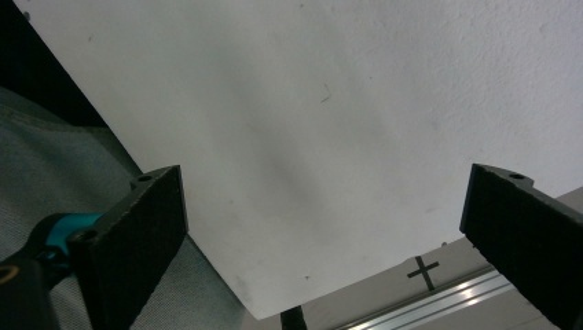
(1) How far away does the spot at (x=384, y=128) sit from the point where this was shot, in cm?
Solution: roughly 14.4 cm
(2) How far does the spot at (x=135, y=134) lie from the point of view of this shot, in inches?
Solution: roughly 5.6 in
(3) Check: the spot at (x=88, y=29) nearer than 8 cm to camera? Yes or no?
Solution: no
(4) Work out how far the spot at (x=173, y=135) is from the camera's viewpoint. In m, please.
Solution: roughly 0.143 m
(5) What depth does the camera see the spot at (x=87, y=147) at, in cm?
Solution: roughly 15.7 cm
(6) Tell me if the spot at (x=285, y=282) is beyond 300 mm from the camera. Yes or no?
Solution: no
